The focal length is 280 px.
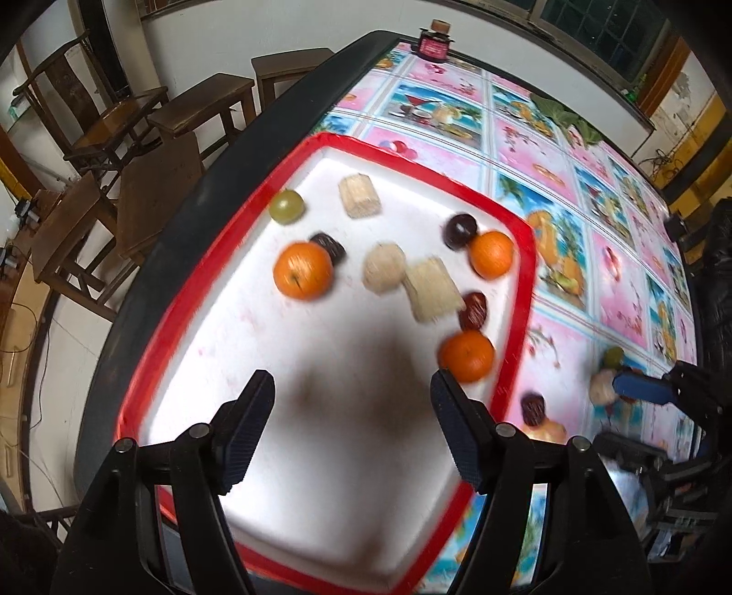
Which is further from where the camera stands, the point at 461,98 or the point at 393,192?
the point at 461,98

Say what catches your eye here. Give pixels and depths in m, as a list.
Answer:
- white tray [320, 481]: 0.144 m
- red-rimmed tray [519, 321]: 0.175 m

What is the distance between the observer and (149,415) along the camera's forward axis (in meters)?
0.141

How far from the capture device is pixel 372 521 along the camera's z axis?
0.136 m

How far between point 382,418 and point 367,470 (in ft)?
0.115

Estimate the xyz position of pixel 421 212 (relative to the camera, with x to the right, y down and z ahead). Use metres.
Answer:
(0.056, -0.072, 0.219)

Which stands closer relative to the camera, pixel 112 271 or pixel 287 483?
pixel 287 483

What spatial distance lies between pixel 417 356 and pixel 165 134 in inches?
41.73

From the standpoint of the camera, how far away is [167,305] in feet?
0.573

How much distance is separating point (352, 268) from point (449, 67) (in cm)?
48.2

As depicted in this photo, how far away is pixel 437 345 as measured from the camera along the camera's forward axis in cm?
18.1

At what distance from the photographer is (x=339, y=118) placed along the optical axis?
0.869 feet

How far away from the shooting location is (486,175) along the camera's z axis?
0.829 feet

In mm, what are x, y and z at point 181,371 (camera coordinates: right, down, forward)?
(-114, 48, 159)

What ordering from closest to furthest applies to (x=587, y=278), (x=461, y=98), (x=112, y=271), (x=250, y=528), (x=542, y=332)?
(x=250, y=528) < (x=542, y=332) < (x=587, y=278) < (x=461, y=98) < (x=112, y=271)

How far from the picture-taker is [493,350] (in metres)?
0.157

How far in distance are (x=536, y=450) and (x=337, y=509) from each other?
0.423 ft

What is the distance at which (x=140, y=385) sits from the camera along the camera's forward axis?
0.131 meters
